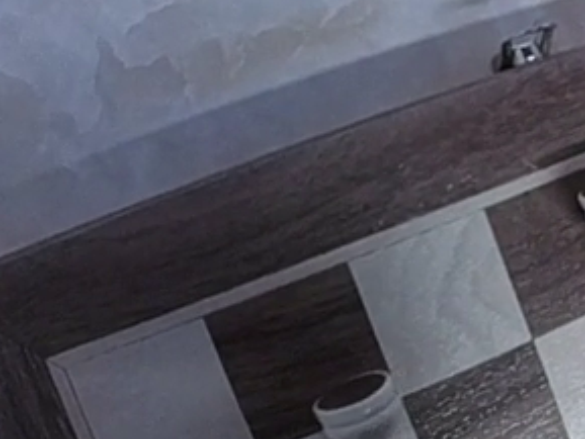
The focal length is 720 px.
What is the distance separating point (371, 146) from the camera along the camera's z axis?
0.144 m

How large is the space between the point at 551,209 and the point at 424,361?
4.2 centimetres

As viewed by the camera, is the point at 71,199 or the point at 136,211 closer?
the point at 136,211

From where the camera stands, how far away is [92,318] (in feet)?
0.458

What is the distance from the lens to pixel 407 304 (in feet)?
0.467

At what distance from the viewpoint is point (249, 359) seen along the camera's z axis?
0.461 ft

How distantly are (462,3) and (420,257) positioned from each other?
0.072 metres

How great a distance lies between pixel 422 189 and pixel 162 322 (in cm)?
5.9

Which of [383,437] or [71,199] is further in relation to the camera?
[71,199]

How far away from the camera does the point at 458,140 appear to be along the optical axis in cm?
14.5

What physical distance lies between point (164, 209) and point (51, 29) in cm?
6.2

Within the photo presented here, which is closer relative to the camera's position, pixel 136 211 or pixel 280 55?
pixel 136 211

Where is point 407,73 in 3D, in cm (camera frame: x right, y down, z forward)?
(2.8, -3.6, 17.1)

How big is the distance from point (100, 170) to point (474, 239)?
87 millimetres

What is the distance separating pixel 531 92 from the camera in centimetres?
14.6

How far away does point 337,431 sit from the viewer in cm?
14.0

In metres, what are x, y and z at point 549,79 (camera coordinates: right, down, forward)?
(0.056, -0.031, 0.147)

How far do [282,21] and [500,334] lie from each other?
90 mm

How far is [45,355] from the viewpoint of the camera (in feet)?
0.455

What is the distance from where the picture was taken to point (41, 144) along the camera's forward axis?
166 mm

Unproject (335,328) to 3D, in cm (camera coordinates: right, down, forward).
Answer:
(0.8, 2.2, 14.2)
